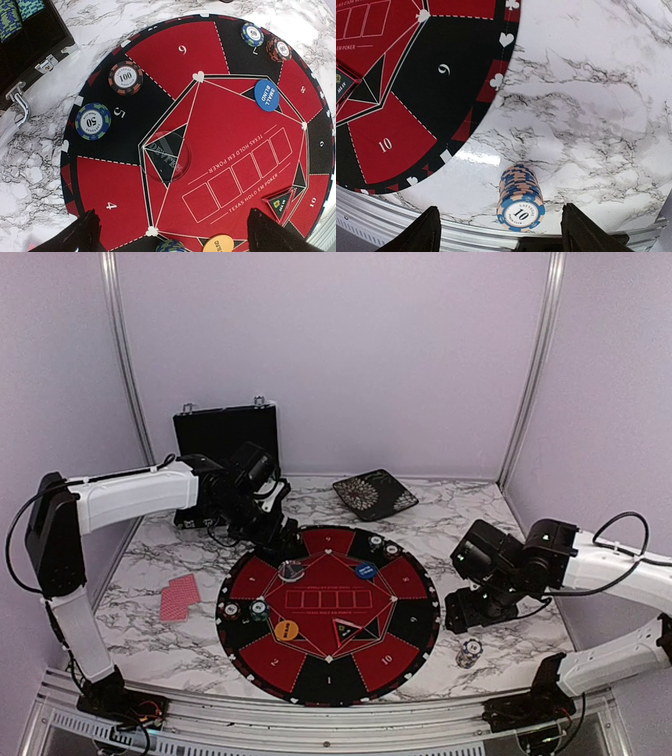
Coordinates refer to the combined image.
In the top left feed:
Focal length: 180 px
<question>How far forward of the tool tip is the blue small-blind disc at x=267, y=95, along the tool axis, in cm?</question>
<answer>16.9cm</answer>
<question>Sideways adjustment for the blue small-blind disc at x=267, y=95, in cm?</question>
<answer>13.9cm right</answer>
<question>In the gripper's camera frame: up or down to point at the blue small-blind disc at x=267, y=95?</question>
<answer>Up</answer>
